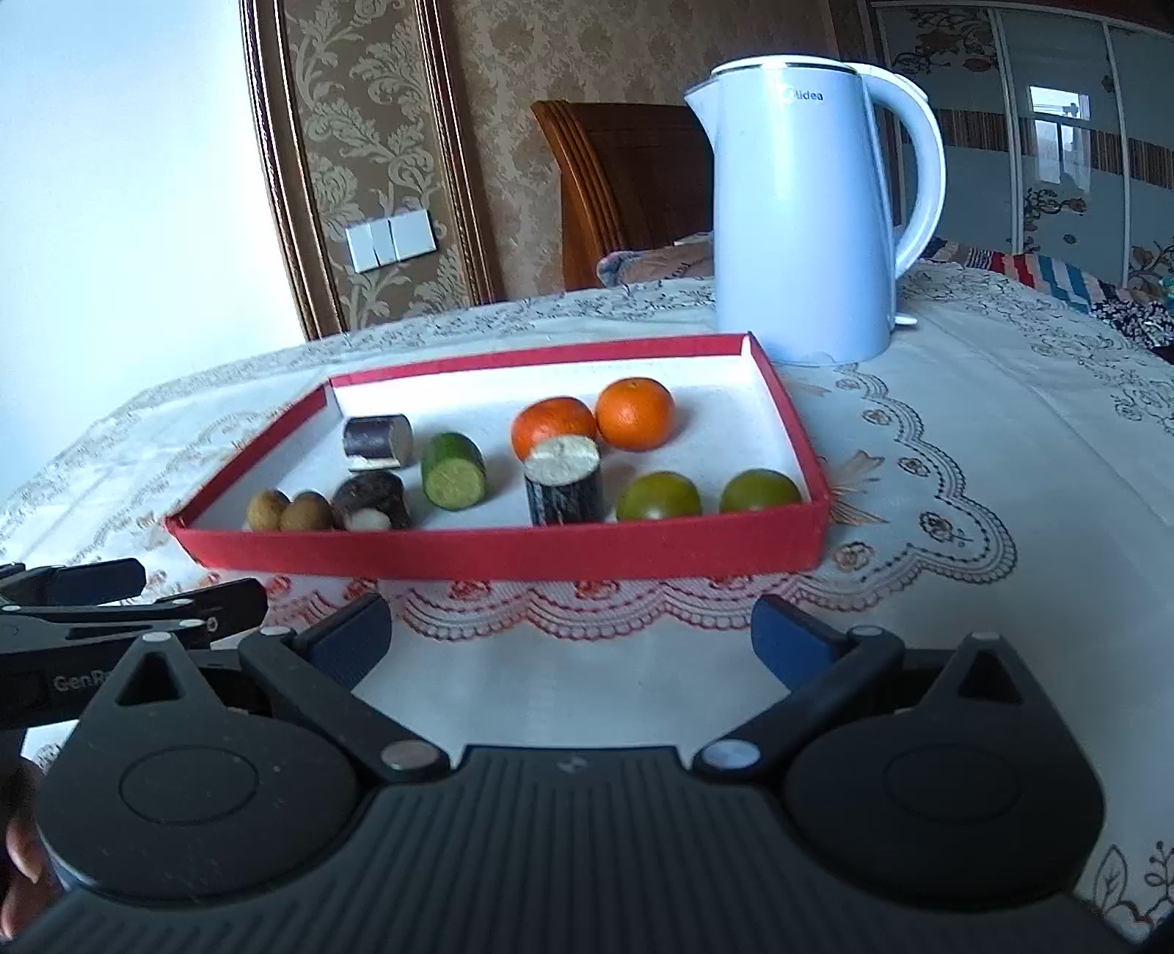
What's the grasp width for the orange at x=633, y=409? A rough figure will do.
4 cm
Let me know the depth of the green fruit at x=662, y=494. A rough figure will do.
21 cm
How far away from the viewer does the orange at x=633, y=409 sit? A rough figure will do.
28 cm
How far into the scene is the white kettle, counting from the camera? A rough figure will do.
35 cm
